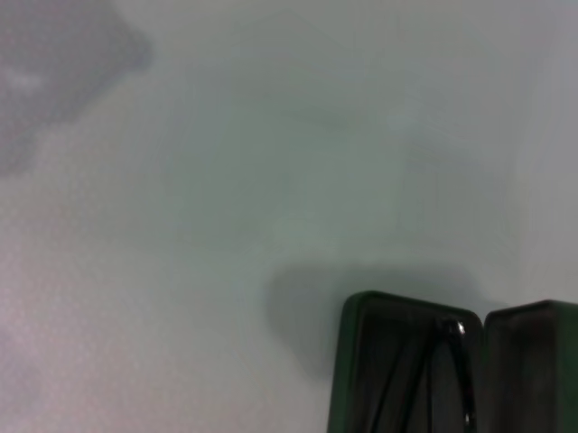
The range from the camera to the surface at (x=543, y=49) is 34cm.
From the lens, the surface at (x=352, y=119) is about 28cm away.
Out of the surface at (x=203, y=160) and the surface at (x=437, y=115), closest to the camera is the surface at (x=203, y=160).
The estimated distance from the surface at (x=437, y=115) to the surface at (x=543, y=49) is 10cm.
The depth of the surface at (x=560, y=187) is 32cm.
